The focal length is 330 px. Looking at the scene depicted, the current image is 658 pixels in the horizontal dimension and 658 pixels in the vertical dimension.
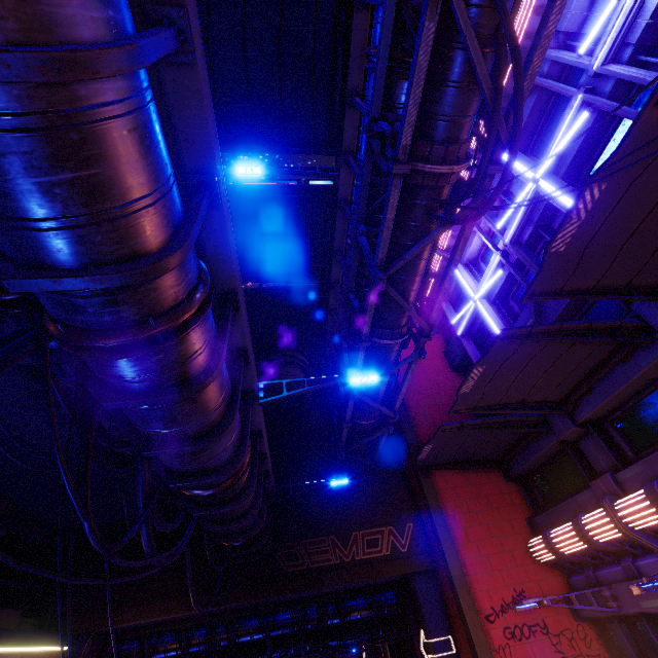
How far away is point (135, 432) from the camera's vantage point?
217 inches

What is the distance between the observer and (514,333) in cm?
825

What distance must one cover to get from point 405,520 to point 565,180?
1502 cm

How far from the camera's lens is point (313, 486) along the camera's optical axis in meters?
16.0

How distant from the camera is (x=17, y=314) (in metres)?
4.15

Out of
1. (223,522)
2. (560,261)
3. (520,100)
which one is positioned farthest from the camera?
(223,522)

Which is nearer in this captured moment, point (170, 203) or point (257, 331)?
point (170, 203)

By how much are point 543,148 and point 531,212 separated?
279 cm

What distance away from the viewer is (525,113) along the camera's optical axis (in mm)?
12336

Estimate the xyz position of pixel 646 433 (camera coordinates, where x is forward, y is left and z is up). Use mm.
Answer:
(9586, -9241, -3041)

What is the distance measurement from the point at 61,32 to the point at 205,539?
11487 millimetres

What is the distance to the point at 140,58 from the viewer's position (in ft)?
7.72

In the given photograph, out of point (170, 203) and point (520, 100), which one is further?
point (520, 100)

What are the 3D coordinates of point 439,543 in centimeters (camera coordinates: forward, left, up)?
(1284, -431, -837)

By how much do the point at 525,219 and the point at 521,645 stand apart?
48.1 feet

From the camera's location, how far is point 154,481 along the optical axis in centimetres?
758

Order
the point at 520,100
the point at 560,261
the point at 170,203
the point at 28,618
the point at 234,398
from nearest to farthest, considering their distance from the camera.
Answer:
the point at 170,203 → the point at 520,100 → the point at 234,398 → the point at 560,261 → the point at 28,618

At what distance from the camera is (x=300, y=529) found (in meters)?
14.6

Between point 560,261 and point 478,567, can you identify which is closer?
point 560,261

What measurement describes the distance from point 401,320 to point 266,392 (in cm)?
966

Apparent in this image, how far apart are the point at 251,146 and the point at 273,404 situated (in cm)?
1223

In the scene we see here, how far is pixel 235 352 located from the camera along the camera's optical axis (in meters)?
6.65

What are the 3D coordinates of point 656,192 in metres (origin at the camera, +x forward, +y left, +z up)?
(5.86, -5.83, 2.42)
